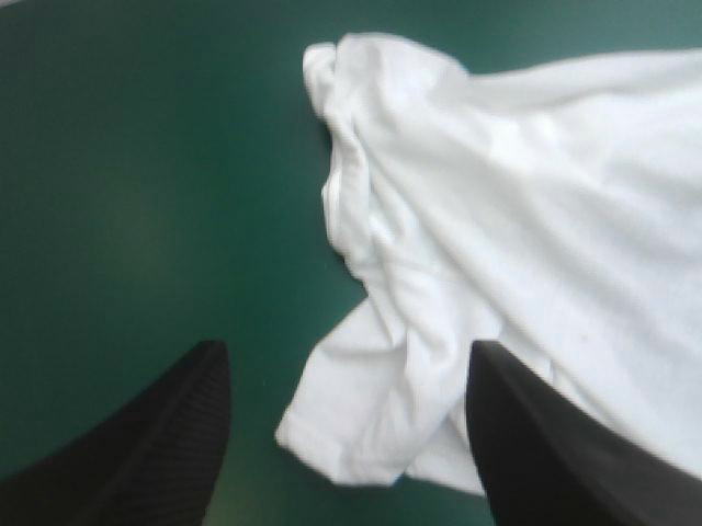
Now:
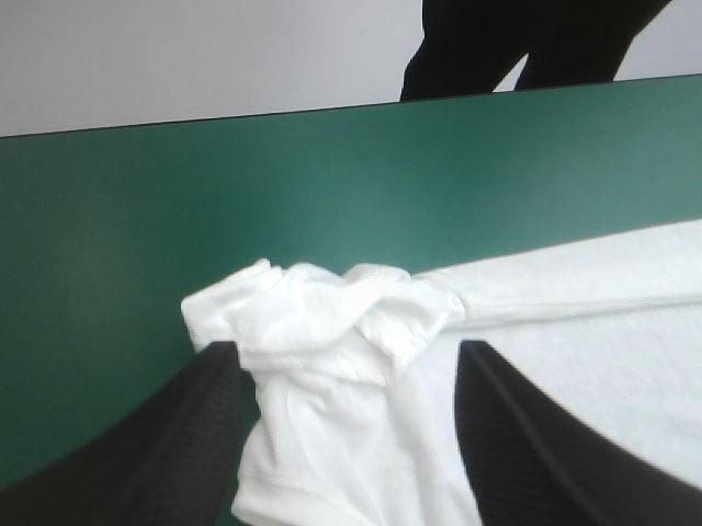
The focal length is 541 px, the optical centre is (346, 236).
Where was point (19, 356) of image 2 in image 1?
out of view
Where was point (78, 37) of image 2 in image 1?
out of view
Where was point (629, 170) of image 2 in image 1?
out of view
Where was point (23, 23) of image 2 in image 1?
out of view
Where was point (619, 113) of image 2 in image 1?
out of view
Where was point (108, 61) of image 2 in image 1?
out of view
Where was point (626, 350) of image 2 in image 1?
[524, 101]
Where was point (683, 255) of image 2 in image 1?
out of view
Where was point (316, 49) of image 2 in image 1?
out of view
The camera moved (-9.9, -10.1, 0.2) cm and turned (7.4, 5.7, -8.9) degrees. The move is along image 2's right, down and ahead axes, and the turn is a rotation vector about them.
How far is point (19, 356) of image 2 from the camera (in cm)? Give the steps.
In image 1: out of view, so can't triangulate
Depth by eye ≈ 35.4 cm
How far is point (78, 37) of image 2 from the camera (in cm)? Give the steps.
In image 1: out of view, so can't triangulate
Depth by eye ≈ 159.1 cm
